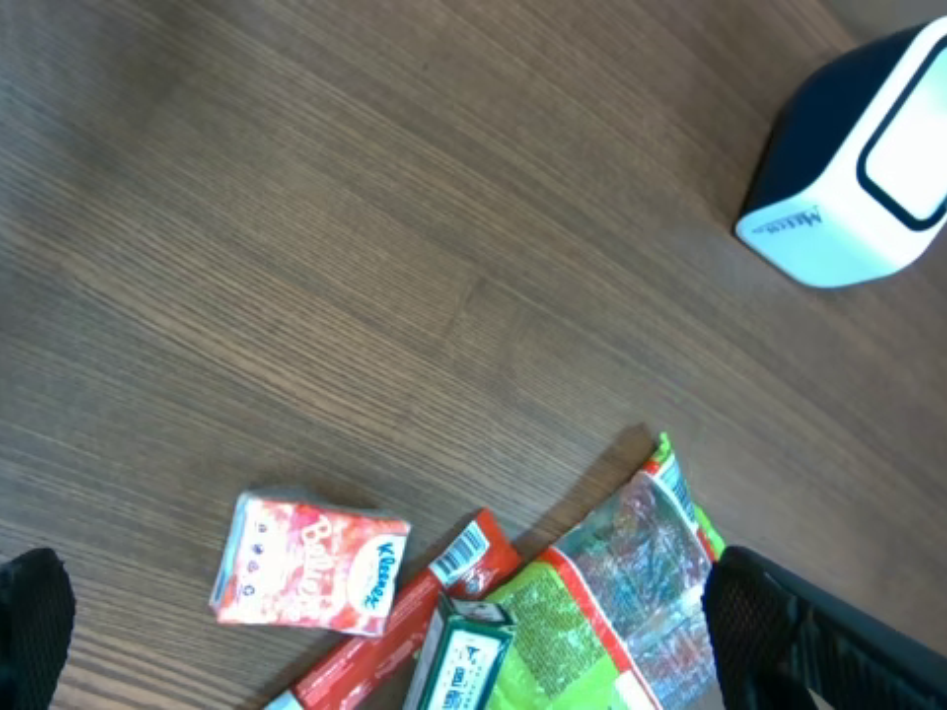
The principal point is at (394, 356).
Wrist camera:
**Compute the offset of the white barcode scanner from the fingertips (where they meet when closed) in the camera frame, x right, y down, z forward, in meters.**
[0.259, -0.154, 0.228]

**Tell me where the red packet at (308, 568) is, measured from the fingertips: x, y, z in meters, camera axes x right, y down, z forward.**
[-0.033, 0.053, 0.165]

